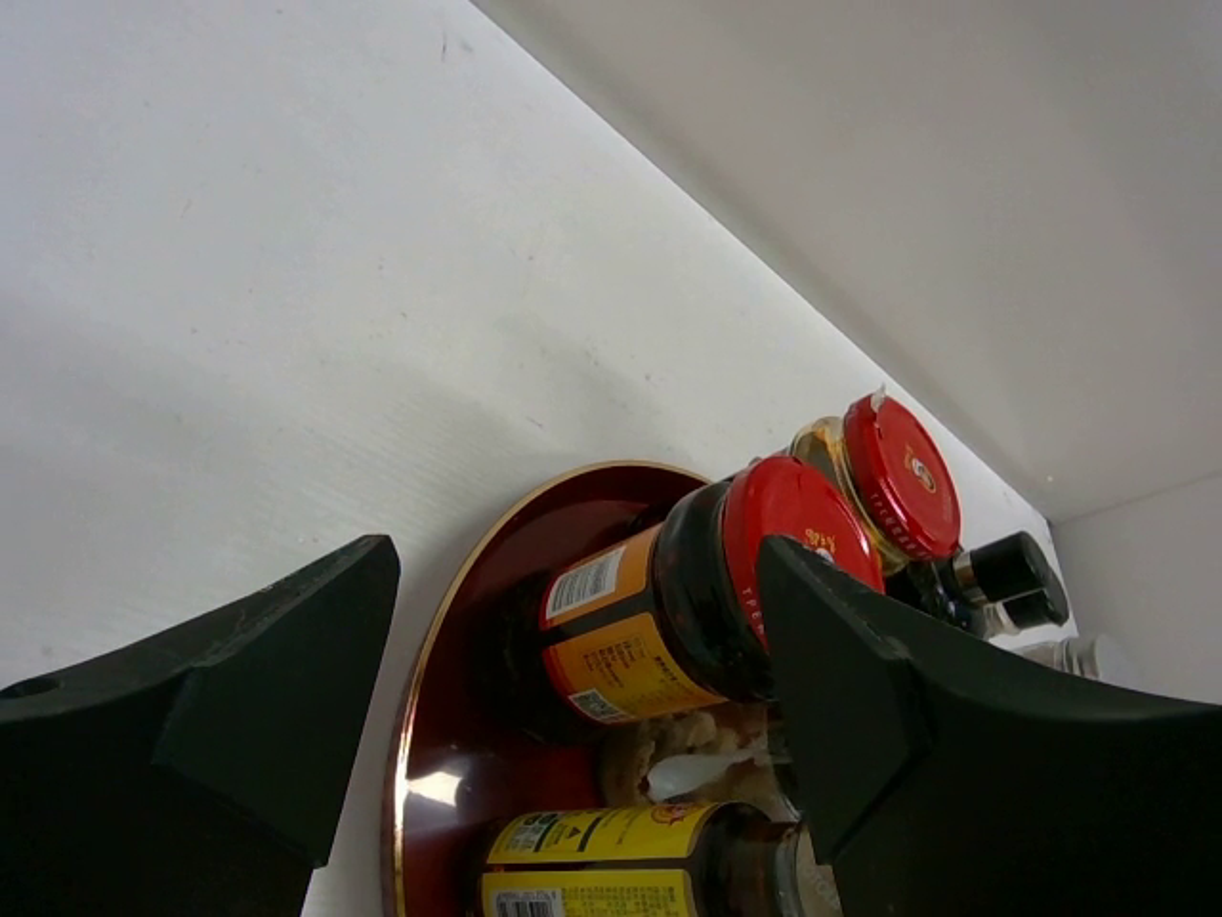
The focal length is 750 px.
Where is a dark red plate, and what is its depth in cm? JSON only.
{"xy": [464, 772], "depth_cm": 25.2}
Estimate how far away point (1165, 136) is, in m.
0.51
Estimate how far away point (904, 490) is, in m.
0.26
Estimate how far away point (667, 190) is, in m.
0.53
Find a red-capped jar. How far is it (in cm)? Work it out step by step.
Pixel: (875, 449)
Edge pixels: (840, 419), (949, 556)
Apparent size = √((949 - 840)² + (556 - 419)²) = 175 px
Actual size ≈ 6.4 cm
Distance = focal length · actual size / apparent size = 750 · 6.4 / 175 = 27.4 cm
